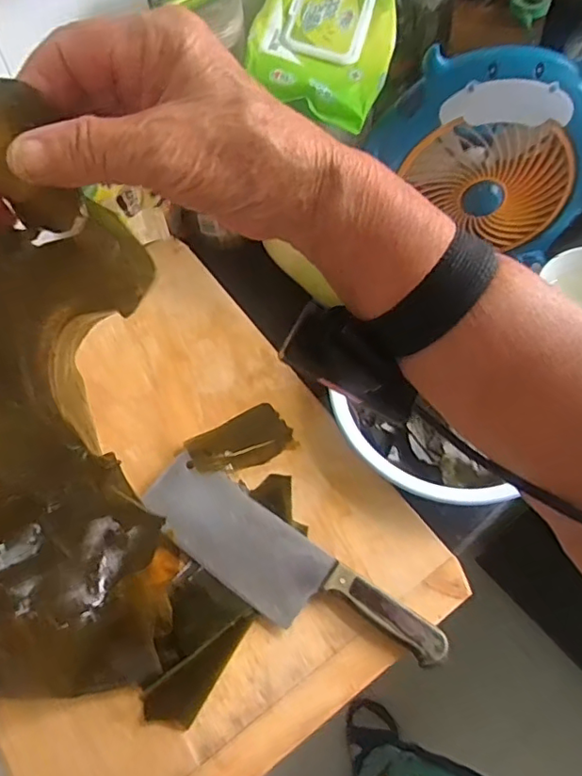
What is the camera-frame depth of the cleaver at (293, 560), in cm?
49.6
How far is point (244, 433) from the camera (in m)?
0.559
